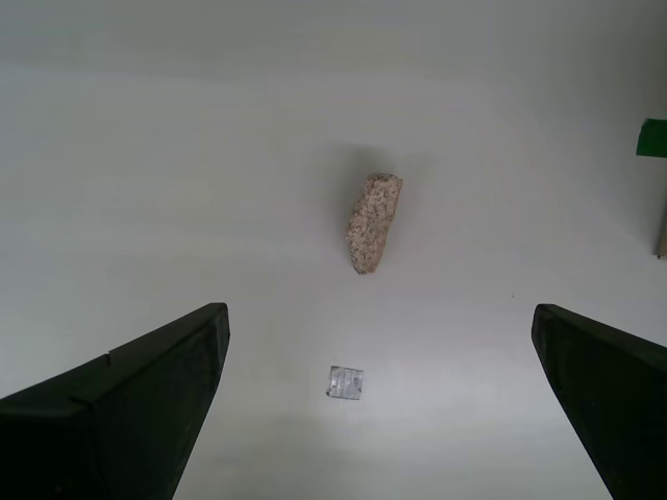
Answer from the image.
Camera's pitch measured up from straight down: 8 degrees
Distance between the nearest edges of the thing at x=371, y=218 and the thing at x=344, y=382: 0.08 meters
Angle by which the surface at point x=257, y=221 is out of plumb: 90 degrees
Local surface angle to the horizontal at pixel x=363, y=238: 39 degrees
